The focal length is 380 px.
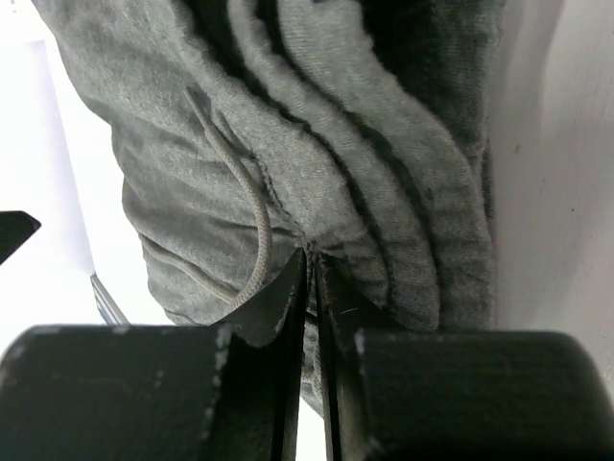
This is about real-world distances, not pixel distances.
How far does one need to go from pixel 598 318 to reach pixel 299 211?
0.315ft

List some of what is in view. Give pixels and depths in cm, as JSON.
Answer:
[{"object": "grey fabric", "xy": [289, 144], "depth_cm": 12.6}]

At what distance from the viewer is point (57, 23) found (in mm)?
178

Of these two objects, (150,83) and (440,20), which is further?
(150,83)

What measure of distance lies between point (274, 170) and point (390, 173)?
41 mm

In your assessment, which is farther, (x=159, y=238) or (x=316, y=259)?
(x=159, y=238)

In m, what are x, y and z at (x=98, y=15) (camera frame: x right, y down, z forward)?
(-0.098, -0.090, 0.164)

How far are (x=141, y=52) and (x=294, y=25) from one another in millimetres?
83

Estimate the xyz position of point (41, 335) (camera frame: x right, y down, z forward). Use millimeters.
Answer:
(-26, 11, 35)

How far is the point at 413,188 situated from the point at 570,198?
1.73 inches

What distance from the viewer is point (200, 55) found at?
13.1cm

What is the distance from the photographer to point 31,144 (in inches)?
23.17

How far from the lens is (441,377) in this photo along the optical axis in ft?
0.107

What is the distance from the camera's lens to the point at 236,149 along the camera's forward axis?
146 mm

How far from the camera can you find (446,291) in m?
0.128

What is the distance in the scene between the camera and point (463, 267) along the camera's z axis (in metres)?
0.123

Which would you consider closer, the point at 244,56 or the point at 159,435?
the point at 159,435

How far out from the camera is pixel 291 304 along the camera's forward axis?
0.107 meters
